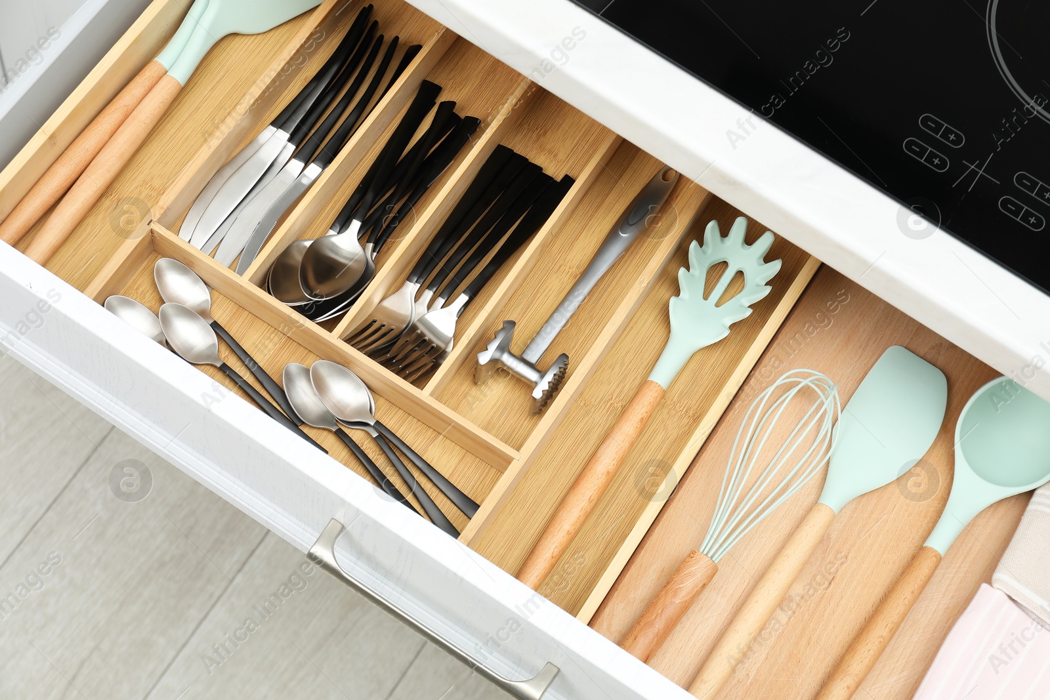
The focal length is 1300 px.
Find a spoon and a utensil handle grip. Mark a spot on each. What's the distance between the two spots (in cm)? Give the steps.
Spoon: at (354, 419), depth: about 90.5 cm
Utensil handle grip: at (589, 486), depth: about 87.8 cm
Difference in the image plane: about 16.8 cm
Depth difference = 90.5 - 87.8 = 2.7 cm
Straight-line distance = sqrt(difference in the image plane^2 + depth difference^2) = sqrt(16.8^2 + 2.7^2) = 17.0 cm
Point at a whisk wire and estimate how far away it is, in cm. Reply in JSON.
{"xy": [776, 470], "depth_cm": 89.4}
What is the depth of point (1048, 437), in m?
0.863
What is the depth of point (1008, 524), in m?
0.873
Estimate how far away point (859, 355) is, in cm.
92.3
